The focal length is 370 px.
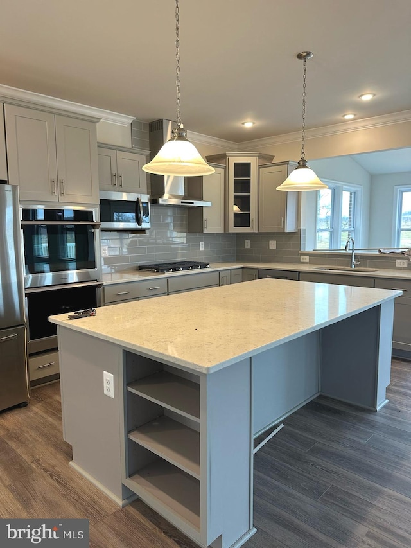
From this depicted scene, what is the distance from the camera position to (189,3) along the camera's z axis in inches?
82.2

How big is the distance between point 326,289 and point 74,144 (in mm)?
2441

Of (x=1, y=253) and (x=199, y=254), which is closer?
(x=1, y=253)

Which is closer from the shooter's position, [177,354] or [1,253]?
[177,354]

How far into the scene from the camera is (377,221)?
25.7ft

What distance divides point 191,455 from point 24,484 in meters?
1.05

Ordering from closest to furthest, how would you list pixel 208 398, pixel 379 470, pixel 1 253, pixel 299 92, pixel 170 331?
pixel 208 398, pixel 170 331, pixel 379 470, pixel 1 253, pixel 299 92

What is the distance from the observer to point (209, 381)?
133 centimetres

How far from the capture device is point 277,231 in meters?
4.94

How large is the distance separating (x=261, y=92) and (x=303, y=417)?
2823mm

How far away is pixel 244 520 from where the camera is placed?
1587 mm

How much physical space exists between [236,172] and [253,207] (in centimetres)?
52

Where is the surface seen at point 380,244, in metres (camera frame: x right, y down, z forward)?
(3.70, -0.62, 7.88)

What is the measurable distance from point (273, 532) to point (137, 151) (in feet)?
11.4

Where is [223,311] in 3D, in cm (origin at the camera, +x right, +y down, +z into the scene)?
(11, 21, 215)

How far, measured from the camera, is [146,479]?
1759mm

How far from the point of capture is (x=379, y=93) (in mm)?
3486

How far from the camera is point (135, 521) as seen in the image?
1700mm

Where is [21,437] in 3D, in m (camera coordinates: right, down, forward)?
(-1.21, 1.07, 2.45)

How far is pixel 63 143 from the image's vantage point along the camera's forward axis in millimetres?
3150

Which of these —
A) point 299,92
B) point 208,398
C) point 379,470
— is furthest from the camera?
point 299,92

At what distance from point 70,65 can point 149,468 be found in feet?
9.33

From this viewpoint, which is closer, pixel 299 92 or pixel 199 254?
pixel 299 92
